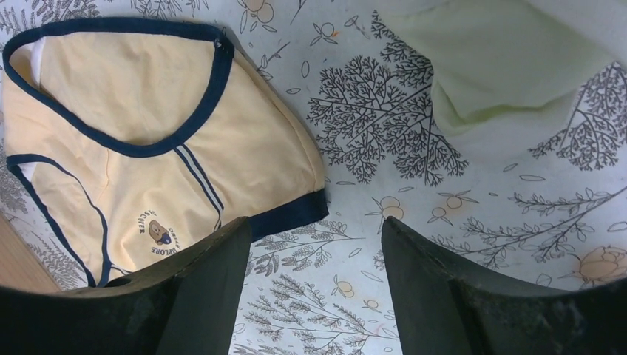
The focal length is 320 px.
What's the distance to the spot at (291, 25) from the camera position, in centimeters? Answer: 14.0 centimeters
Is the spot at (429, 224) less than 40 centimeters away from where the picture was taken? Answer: yes
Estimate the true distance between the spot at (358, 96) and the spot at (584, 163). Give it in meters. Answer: 0.093 meters
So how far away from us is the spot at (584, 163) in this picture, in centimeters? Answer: 12.4 centimeters
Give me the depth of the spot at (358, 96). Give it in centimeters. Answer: 14.4 centimeters
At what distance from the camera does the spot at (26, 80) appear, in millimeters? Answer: 219 millimeters
